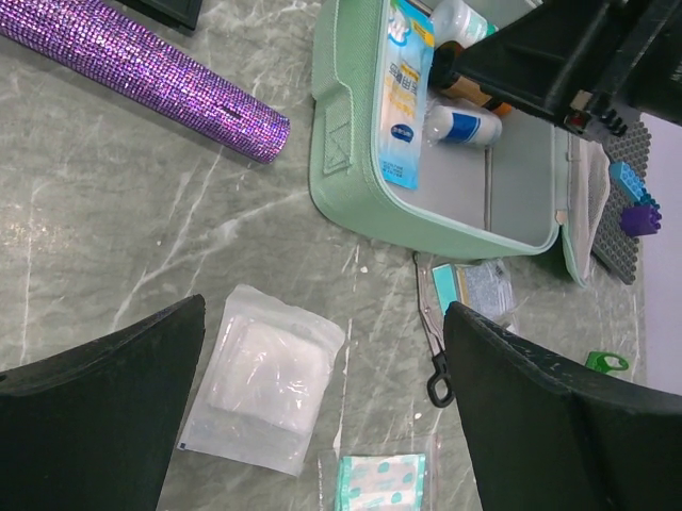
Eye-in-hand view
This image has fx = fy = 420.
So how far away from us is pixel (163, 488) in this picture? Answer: 25.2 centimetres
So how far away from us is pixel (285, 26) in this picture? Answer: 33.3 centimetres
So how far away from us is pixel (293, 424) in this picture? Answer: 28.7 centimetres
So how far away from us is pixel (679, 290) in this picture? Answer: 67.9 centimetres
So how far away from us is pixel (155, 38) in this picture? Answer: 24.0 centimetres
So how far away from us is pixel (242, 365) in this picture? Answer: 27.3 centimetres
